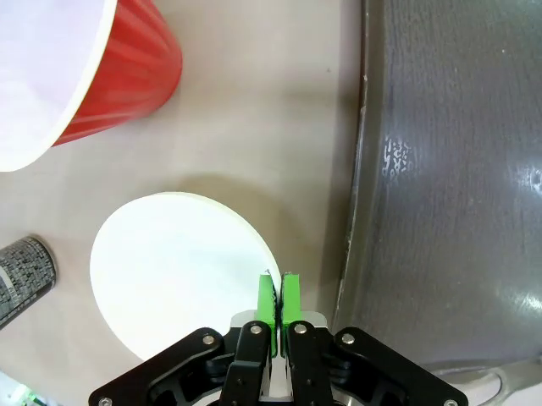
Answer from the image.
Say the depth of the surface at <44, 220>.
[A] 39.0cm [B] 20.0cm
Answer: [B] 20.0cm
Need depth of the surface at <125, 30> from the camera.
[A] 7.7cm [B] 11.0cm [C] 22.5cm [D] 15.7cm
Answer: [A] 7.7cm
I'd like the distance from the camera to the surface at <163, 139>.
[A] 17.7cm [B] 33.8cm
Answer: [A] 17.7cm
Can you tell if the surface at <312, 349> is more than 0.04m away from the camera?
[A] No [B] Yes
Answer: [B] Yes
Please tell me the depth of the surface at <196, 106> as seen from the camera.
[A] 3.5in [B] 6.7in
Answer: [B] 6.7in
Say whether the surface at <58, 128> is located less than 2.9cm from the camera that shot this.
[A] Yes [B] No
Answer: [B] No
